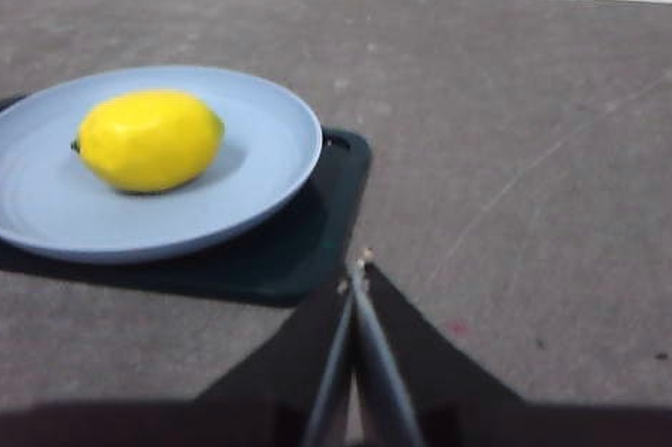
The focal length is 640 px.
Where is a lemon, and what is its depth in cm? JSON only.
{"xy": [151, 140], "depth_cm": 33.4}
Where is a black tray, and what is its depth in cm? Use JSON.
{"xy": [302, 244], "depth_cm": 33.4}
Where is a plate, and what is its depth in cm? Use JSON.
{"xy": [17, 201], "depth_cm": 35.1}
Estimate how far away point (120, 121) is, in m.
0.335
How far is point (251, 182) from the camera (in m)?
0.377
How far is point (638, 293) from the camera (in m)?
0.318
